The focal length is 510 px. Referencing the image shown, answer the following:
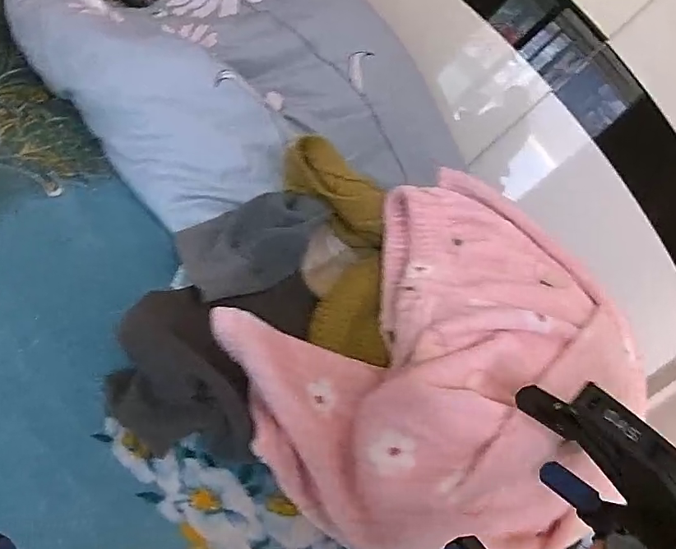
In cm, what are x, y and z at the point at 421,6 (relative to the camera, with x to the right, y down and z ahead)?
(33.1, -93.2, 156.6)

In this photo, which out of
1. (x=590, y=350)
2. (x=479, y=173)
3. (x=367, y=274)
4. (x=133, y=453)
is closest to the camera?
(x=133, y=453)

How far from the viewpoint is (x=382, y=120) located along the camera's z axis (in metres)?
0.920

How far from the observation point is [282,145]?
1.907 ft

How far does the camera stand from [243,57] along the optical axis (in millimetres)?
806

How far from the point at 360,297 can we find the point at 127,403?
247 mm

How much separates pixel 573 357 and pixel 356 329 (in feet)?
0.656

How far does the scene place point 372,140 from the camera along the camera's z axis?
0.919m

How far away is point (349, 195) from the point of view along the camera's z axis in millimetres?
530

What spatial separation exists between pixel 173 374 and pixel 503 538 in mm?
302

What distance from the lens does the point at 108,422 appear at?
1.049 ft

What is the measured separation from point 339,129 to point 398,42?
28.4cm

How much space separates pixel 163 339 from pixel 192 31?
0.638 meters

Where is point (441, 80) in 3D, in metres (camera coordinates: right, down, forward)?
(0.380, -0.675, 1.650)

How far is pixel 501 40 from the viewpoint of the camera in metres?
1.549

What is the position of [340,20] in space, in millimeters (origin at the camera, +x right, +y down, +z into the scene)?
(30, -490, 888)

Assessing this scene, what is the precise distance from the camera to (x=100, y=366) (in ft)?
1.138

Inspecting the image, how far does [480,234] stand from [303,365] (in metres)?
0.195

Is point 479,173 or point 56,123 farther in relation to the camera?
point 479,173

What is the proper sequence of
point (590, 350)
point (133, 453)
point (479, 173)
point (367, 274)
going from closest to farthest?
point (133, 453) < point (590, 350) < point (367, 274) < point (479, 173)

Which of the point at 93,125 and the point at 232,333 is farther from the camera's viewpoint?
the point at 93,125

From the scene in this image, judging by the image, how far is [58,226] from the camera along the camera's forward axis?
0.411 m

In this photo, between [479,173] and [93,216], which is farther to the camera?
[479,173]
